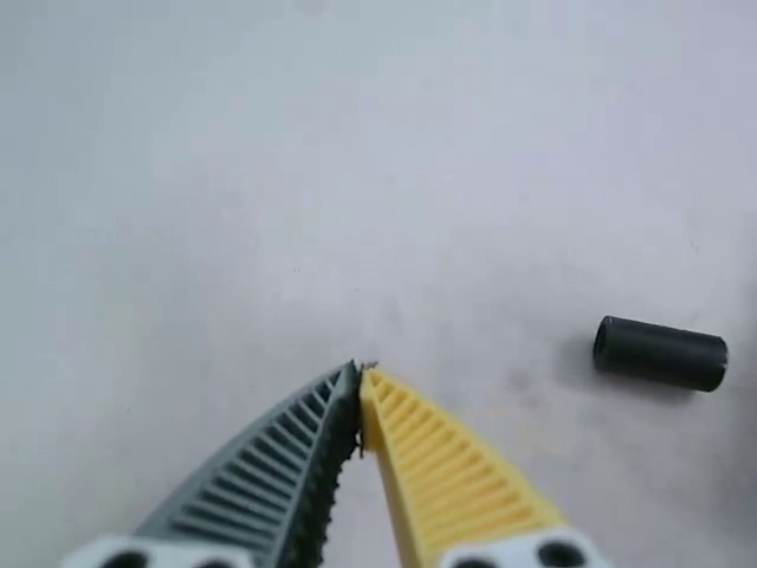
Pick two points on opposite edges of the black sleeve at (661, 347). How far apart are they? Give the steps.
Actual size ≈ 1.7 cm
Edges: (655, 381), (666, 327)
Apparent size = √((666 − 655)² + (381 − 327)²) = 55 px
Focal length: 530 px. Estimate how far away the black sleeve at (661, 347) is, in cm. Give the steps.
Distance from the camera = focal length × actual size ÷ apparent size = 530 × 1.7 ÷ 55 = 16.4 cm
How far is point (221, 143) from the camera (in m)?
0.24
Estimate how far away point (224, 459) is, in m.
0.10
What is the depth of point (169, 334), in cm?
18.9
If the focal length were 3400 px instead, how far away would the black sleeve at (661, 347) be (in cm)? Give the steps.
Distance from the camera = focal length × actual size ÷ apparent size = 3400 × 1.7 ÷ 55 = 105.1 cm
